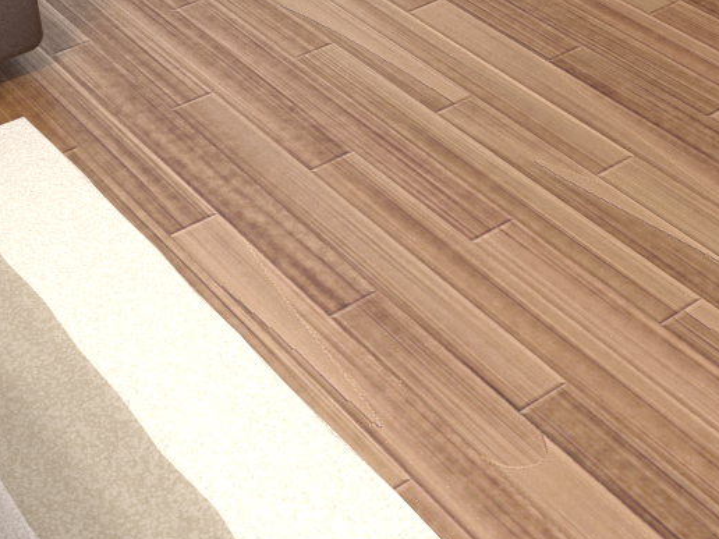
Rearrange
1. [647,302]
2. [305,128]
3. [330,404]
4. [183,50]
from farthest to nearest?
[183,50] > [305,128] > [647,302] > [330,404]

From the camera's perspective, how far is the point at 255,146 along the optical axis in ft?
6.55

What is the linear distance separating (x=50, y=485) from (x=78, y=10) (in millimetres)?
1152

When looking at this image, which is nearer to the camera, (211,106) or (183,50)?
(211,106)

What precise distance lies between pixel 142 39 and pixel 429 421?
3.42 ft

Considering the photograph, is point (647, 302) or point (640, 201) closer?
point (647, 302)

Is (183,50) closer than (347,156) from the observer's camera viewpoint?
No

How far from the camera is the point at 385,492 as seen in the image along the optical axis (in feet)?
4.80

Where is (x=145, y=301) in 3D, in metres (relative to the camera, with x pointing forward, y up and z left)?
(1.71, -0.04, 0.30)

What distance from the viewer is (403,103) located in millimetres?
2084

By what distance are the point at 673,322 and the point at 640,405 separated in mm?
166

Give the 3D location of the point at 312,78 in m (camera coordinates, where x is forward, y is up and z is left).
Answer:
(2.14, 0.33, 0.08)

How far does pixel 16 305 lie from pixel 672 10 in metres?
1.33

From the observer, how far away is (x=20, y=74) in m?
2.17

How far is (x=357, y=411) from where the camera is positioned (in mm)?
1569

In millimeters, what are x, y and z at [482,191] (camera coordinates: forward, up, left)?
(1902, 120, -189)

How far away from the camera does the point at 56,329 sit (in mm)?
1671

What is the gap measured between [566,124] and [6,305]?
36.9 inches

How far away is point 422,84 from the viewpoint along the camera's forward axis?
213 centimetres

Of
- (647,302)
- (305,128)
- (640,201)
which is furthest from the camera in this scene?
(305,128)

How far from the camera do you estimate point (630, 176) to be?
6.32 ft

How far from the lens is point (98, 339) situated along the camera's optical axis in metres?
1.66

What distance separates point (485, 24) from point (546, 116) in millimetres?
308
